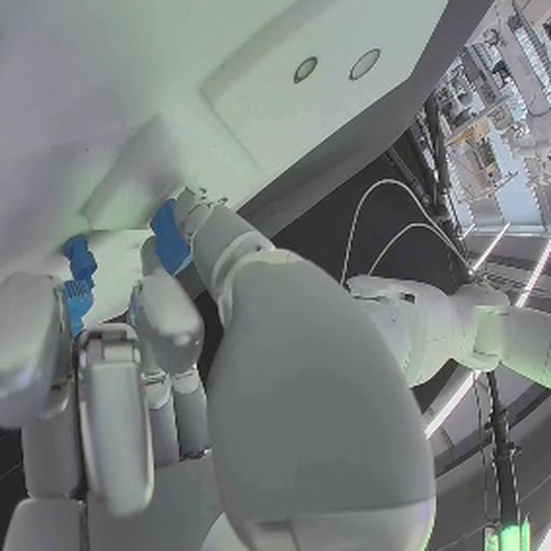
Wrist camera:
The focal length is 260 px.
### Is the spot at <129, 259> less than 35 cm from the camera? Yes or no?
yes

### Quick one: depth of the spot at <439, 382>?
130.8 cm.

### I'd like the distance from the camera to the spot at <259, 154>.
Looks like 16.2 cm.

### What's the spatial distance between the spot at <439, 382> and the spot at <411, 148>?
112.1 cm

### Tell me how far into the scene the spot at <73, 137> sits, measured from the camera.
About 6.2 cm from the camera.

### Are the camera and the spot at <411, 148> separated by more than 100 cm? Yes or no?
no

